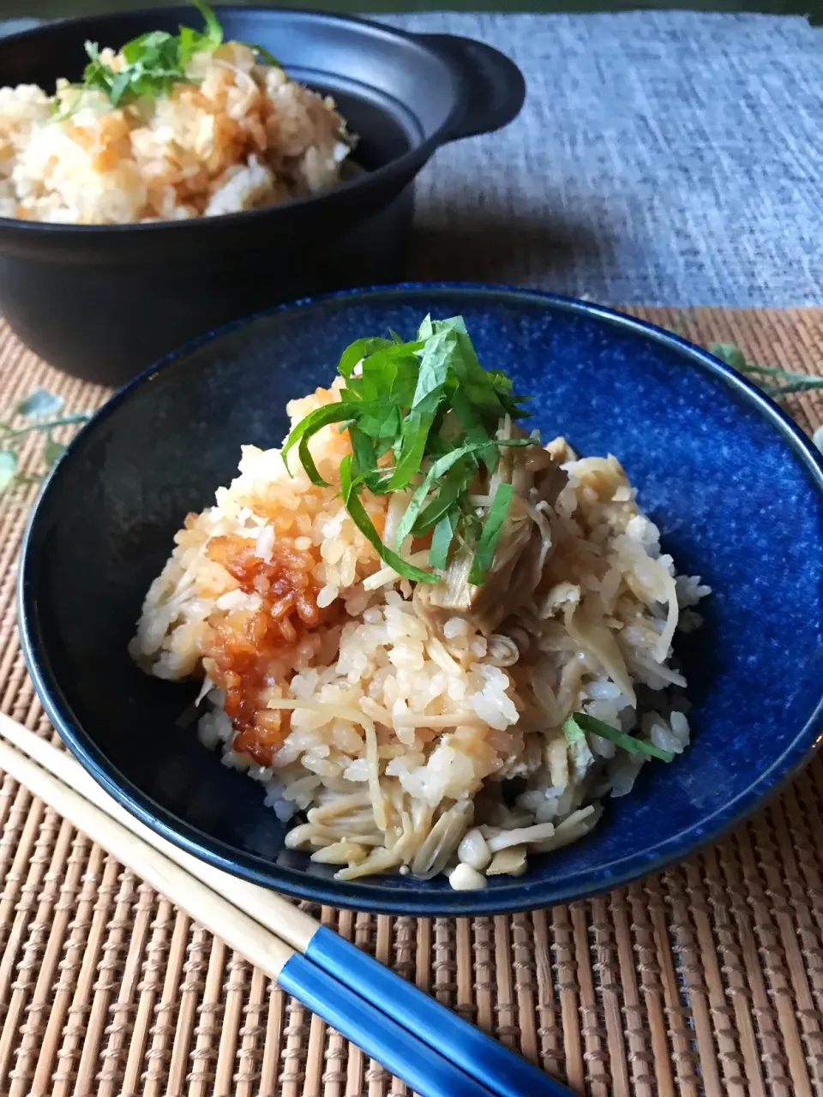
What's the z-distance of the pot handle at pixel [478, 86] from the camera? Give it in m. Looks like 0.381 meters.
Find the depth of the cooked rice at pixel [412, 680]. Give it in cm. Its depth is about 25.3 centimeters.
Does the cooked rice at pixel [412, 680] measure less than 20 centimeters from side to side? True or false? True
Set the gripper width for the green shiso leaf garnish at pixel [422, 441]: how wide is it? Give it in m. The green shiso leaf garnish at pixel [422, 441]: about 0.046 meters.
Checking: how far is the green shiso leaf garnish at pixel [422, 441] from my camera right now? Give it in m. Estimated at 0.248 meters.
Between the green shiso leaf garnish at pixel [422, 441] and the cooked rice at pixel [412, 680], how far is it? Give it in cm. Approximately 4.6 centimeters.
